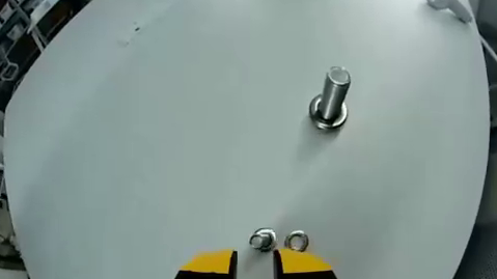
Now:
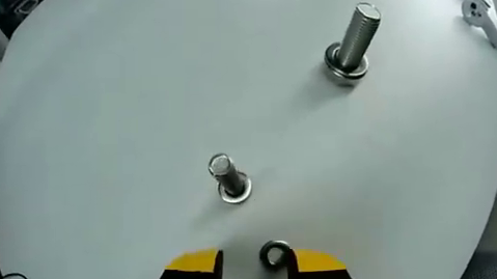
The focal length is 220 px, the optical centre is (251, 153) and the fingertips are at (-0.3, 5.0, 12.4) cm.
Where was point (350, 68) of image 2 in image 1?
[332, 119]
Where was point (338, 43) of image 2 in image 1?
[319, 95]
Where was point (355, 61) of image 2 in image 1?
[335, 112]
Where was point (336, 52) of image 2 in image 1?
[318, 105]
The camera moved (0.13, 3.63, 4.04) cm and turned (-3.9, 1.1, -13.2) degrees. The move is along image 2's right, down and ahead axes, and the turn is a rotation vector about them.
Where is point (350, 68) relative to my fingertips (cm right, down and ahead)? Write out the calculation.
Same point in image 1: (332, 119)
Lens distortion: too large to triangulate
Depth by eye ≈ 14.4 cm
Right of the camera ≈ 7.4 cm
Down from the camera ≈ -6.4 cm
Offset = (right, down, depth) - fingertips = (7.4, -6.4, 14.4) - (-0.3, 5.0, 12.4) = (7.7, -11.4, 2.0) cm
Between the fingers? no
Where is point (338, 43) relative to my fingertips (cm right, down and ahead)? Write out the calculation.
Same point in image 1: (319, 95)
Lens distortion: too large to triangulate
Depth by eye ≈ 15.1 cm
Right of the camera ≈ 7.0 cm
Down from the camera ≈ -9.0 cm
Offset = (right, down, depth) - fingertips = (7.0, -9.0, 15.1) - (-0.3, 5.0, 12.4) = (7.3, -14.0, 2.7) cm
Between the fingers? no
